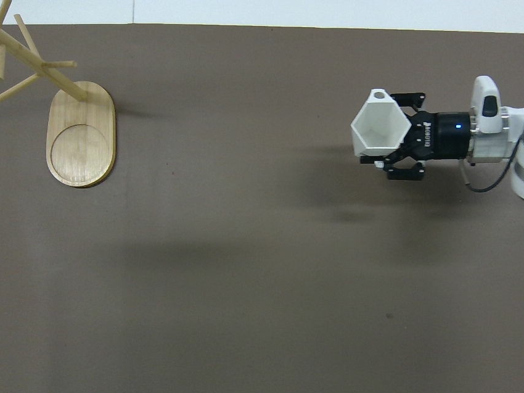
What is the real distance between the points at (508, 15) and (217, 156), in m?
0.684
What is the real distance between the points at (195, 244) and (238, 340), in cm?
21.0
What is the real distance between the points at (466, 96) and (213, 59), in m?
0.535
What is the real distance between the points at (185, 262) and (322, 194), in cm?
30.8
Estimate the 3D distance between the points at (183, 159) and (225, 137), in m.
0.098
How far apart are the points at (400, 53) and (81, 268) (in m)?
0.787
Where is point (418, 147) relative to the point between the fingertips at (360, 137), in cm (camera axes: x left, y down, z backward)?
-9.0, 2.3, 2.9
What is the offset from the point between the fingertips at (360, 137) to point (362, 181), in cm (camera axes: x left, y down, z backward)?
-2.0, 6.1, -14.7
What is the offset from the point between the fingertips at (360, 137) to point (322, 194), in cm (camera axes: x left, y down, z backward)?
6.2, 8.7, -14.5
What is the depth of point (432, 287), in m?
0.843
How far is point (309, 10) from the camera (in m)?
0.890
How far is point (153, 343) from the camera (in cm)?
83.5
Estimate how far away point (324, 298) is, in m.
0.841
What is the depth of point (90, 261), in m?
0.842
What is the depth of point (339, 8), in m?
0.890
